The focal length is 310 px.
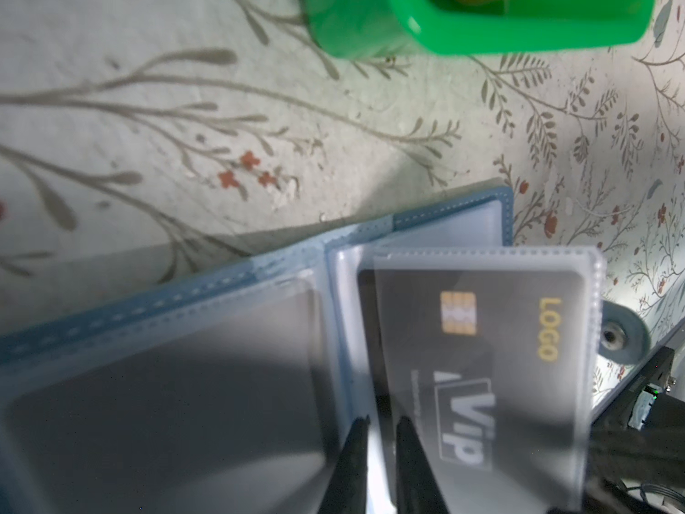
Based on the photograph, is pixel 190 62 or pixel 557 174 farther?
pixel 557 174

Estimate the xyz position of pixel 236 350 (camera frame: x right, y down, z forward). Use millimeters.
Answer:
(-24, 20, 74)

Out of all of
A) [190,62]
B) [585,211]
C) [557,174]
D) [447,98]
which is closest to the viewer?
[190,62]

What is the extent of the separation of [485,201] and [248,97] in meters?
0.085

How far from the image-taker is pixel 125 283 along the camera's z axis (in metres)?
0.068

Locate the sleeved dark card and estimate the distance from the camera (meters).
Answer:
(474, 356), 0.074 meters

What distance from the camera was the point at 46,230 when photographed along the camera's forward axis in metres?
0.062

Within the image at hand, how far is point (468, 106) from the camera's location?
0.340ft

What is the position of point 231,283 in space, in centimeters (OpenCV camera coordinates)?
(-2.4, 0.5, 7.2)

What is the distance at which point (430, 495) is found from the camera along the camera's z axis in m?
0.063

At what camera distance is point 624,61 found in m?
0.152

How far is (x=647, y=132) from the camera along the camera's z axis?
0.182m

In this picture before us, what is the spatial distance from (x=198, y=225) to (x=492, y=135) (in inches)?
4.06

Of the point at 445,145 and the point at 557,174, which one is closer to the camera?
the point at 445,145

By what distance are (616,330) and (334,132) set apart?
11.3cm

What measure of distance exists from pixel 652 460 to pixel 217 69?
13.3 cm

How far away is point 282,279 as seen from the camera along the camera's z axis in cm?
7.6

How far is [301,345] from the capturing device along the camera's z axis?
8.2 cm
